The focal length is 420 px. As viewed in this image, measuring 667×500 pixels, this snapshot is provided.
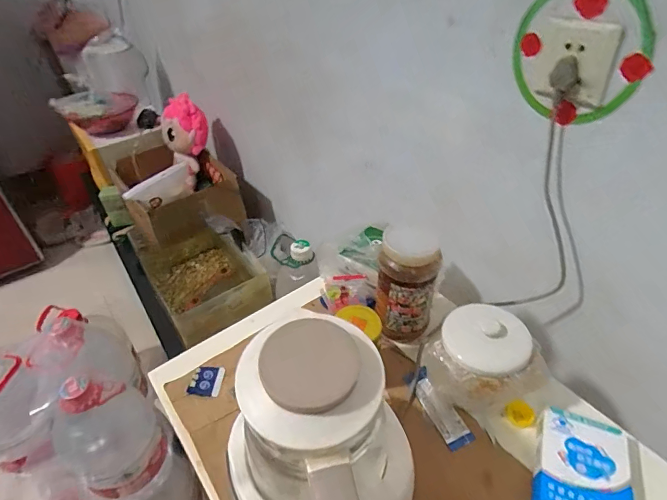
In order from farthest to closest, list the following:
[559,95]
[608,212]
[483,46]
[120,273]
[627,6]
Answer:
[120,273] → [483,46] → [608,212] → [559,95] → [627,6]

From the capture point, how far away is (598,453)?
450 millimetres

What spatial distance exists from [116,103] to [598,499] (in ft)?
5.633

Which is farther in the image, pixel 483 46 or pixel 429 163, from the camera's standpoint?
pixel 429 163

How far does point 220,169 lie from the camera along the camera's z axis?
134.8 cm

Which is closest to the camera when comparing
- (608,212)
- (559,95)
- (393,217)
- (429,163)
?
(559,95)

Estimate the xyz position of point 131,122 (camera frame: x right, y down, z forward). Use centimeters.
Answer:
(-72.7, -45.9, 150.2)

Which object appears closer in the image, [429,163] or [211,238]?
[429,163]

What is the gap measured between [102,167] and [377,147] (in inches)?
41.37

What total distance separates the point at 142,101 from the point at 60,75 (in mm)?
451

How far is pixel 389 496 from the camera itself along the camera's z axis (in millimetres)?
380

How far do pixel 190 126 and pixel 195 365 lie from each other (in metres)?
0.988

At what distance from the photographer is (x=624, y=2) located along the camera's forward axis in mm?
429

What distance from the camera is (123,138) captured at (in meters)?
1.470

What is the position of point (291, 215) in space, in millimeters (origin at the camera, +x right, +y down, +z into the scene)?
(-134, -112, 1344)

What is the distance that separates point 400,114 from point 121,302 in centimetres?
164.3

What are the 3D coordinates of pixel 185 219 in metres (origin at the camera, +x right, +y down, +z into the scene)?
(-0.433, -0.088, 1.224)

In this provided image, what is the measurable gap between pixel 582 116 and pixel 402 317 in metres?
0.332

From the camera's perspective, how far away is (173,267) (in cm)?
121.4

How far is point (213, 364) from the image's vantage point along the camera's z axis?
0.581m

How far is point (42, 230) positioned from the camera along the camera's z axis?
2.156 metres

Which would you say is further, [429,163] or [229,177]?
[229,177]

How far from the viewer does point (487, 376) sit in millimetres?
455
